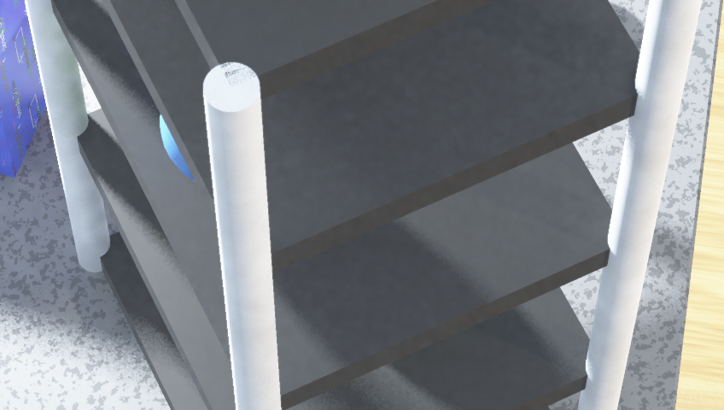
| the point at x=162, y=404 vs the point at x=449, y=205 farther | The point at x=162, y=404. |
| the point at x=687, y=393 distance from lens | 2.32 m. |
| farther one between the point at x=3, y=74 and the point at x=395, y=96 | The point at x=3, y=74. |
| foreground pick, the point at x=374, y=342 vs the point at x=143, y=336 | The point at x=374, y=342. |
